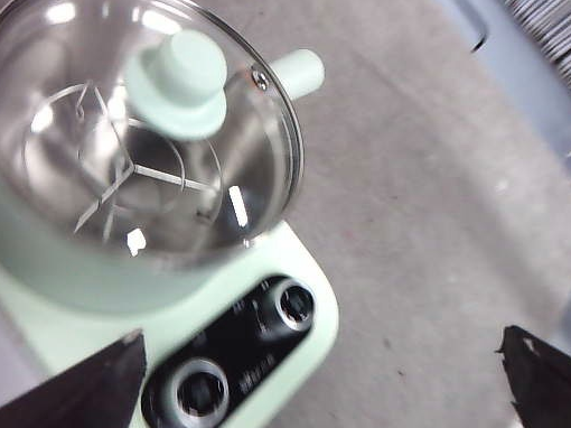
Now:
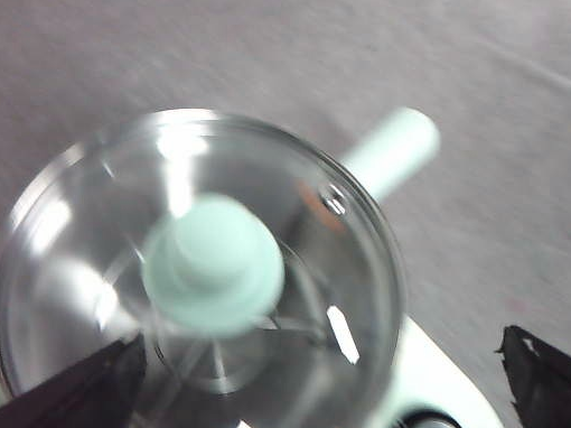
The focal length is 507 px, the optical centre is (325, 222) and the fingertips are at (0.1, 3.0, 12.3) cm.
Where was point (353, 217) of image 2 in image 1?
[270, 101]
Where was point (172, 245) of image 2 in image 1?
[168, 49]
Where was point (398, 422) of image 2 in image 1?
[260, 280]
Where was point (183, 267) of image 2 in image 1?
[172, 69]
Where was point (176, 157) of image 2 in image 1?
[154, 19]
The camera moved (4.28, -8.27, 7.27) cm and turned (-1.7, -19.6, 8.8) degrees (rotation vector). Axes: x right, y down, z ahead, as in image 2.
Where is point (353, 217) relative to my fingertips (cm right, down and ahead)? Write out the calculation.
Match in image 1: (270, 101)
Lens distortion: small
Corrected for the turn = (270, 101) rotated by (1.7, 19.6, -8.8) degrees = (426, 79)
Shift in y = 79 - 217 = -138 px
Pixels from centre = 79 - 222 = -143 px
Depth = (focal length * move down - pixels from centre * move ahead) / shift = (507 * (-8.27) - (-143) * 7.27) / (-138) = (-4192.89 - (-1039.61)) / (-138) = -3153.28 / (-138) = 22.8 cm
Right of the camera = (x - centre x) * depth / focal length = (353 - 325) * 22.8 / 507 = 1.3 cm
Down from the camera = (y - centre y) * depth / focal length = (217 - 222) * 22.8 / 507 = -0.2 cm
From the fingertips = (right, down, depth) - fingertips = (1.3, -0.2, 22.8) - (0.1, 3.0, 12.3) = (1.2, -3.2, 10.5) cm
Would closing now pinch that exact spot? no
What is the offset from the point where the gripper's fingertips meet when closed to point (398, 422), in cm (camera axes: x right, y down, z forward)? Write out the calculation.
Match in image 1: (260, 280)
Lens distortion: small
Corrected for the turn = (260, 280) rotated by (1.7, 19.6, -8.8) degrees = (443, 261)
Shift in y = 261 - 422 = -161 px
Pixels from centre = 261 - 222 = 39 px
Depth = (focal length * move down - pixels from centre * move ahead) / shift = (507 * (-8.27) - 39 * 7.27) / (-161) = (-4192.89 - 283.53) / (-161) = -4476.42 / (-161) = 27.8 cm
Right of the camera = (x - centre x) * depth / focal length = (398 - 325) * 27.8 / 507 = 4.0 cm
Down from the camera = (y - centre y) * depth / focal length = (422 - 222) * 27.8 / 507 = 11.0 cm
From the fingertips = (right, down, depth) - fingertips = (4.0, 11.0, 27.8) - (0.1, 3.0, 12.3) = (3.9, 8.0, 15.5) cm
Would closing now pinch that exact spot? no
